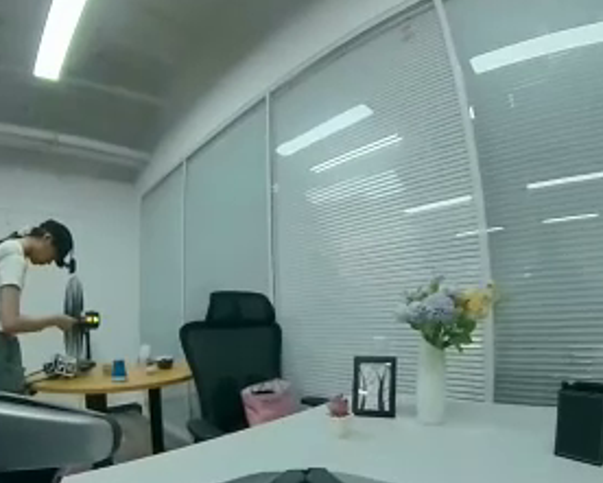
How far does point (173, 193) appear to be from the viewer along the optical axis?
112.23 inches

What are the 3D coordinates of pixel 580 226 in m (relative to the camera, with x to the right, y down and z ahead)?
(0.836, -0.083, 0.838)

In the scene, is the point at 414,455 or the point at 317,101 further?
the point at 317,101

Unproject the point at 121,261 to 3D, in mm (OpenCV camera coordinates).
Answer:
(-1896, 152, 3263)

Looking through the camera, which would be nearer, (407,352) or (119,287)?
(407,352)

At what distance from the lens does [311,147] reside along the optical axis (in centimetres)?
170.1

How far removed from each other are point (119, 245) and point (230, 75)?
208.2cm

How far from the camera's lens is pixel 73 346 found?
2.383 metres

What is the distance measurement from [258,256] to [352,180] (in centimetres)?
70.9

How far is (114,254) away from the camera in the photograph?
10.640ft

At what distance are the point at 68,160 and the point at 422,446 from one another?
4044 mm

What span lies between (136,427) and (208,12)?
12.135 feet

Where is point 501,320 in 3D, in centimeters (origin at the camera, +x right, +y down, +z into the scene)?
(65.2, 23.4, 95.5)

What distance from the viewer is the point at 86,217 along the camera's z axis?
10.398ft

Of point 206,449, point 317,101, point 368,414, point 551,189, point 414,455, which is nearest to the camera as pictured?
point 414,455

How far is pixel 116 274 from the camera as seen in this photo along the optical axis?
3.198 m

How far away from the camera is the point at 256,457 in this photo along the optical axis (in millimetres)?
510

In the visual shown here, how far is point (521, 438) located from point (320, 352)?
1.043 metres

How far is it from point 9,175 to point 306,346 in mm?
3440

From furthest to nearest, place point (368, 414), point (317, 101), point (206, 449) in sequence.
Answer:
point (317, 101) → point (368, 414) → point (206, 449)

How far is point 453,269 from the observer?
109.8 centimetres

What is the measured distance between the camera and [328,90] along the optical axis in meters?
1.682

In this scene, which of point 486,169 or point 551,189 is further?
point 486,169
